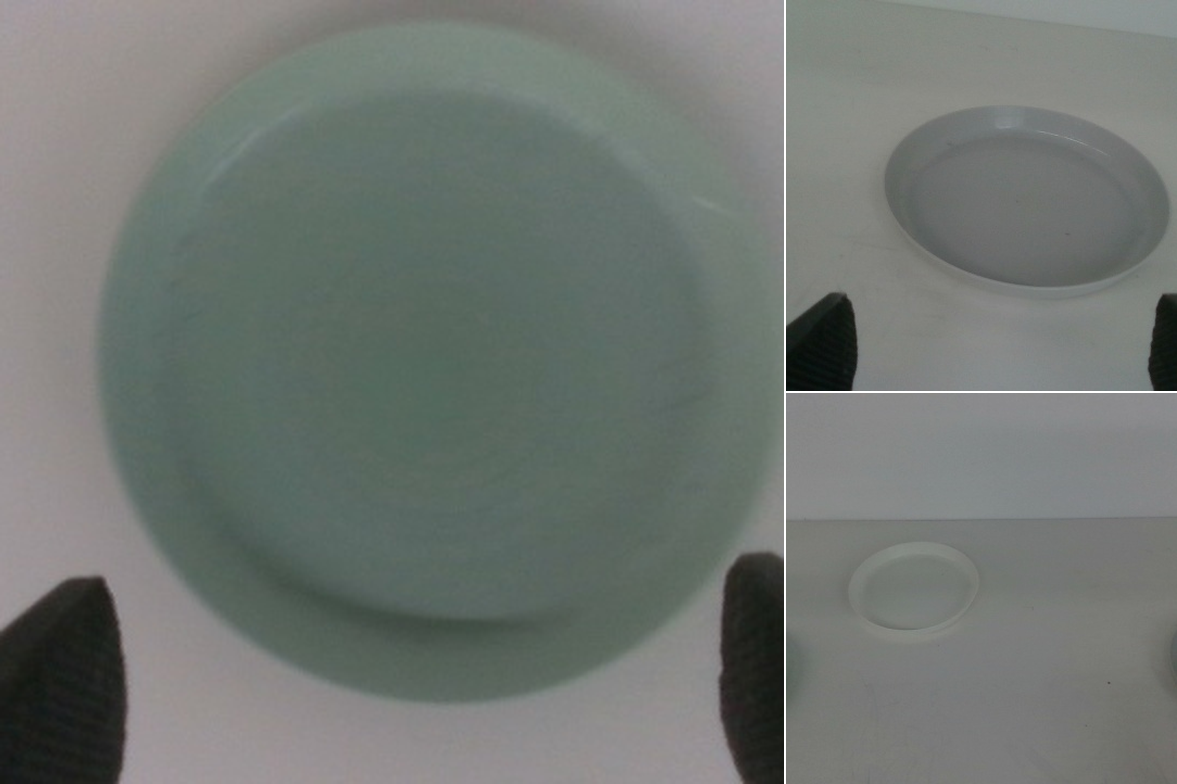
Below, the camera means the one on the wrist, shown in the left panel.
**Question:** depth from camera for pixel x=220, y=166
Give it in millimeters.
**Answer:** That's 283 mm.

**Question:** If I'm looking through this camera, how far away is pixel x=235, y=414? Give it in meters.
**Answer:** About 0.282 m.

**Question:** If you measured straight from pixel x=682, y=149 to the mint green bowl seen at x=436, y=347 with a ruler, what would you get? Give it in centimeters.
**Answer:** 9.0 cm

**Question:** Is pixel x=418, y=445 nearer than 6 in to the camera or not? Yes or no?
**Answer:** No

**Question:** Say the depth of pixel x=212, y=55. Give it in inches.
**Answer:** Maybe 11.3 in.

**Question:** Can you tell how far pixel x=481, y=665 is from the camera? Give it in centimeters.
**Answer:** Maybe 27.9 cm.

